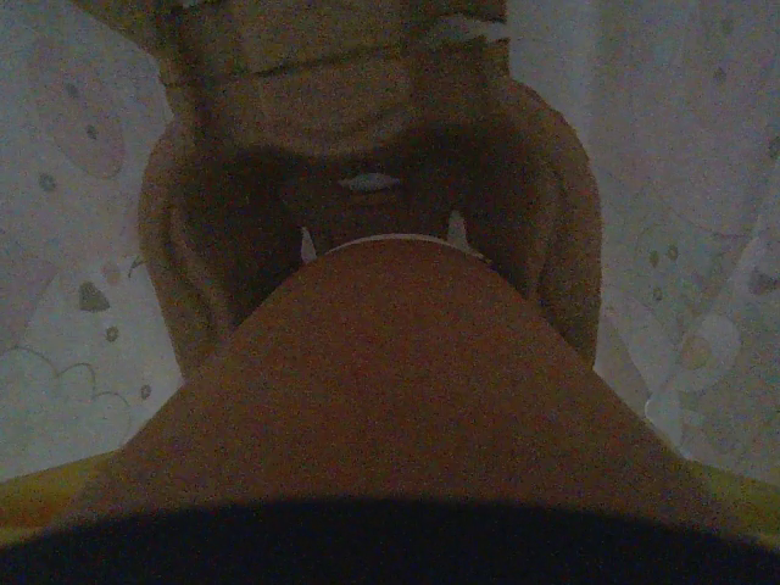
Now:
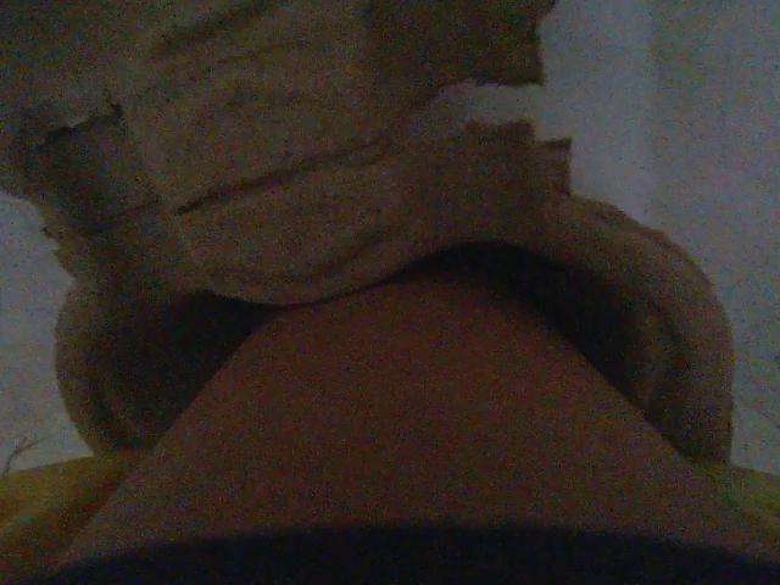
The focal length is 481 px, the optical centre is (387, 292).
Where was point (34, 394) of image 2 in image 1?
[103, 262]
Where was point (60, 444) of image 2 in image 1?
[117, 310]
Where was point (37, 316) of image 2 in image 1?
[116, 190]
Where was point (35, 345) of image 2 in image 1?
[111, 216]
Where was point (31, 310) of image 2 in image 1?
[112, 185]
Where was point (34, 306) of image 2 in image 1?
[115, 182]
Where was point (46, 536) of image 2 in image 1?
on the gripper
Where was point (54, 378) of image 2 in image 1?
[122, 247]
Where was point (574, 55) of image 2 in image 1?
out of view
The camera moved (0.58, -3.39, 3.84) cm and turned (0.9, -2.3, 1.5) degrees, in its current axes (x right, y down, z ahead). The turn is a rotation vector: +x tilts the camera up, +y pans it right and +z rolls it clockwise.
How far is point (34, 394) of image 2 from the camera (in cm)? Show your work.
In image 1: (103, 262)
Lens distortion: small
With the camera's turn undone = (103, 262) rotated by (-0.9, 2.3, -1.5) degrees = (128, 277)
Shift in y = 277 - 394 = -117 px
Pixels from centre = 277 - 292 = -15 px
Depth = (focal length * move down - pixels from centre * move ahead) / shift = (481 * (-3.39) - (-15) * 3.84) / (-117) = (-1630.59 - (-57.6)) / (-117) = -1572.99 / (-117) = 13.4 cm
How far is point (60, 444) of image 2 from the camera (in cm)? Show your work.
In image 1: (117, 310)
Lens distortion: small
With the camera's turn undone = (117, 310) rotated by (-0.9, 2.3, -1.5) degrees = (142, 324)
Shift in y = 324 - 444 = -120 px
Pixels from centre = 324 - 292 = 32 px
Depth = (focal length * move down - pixels from centre * move ahead) / shift = (481 * (-3.39) - 32 * 3.84) / (-120) = (-1630.59 - 122.88) / (-120) = -1753.47 / (-120) = 14.6 cm
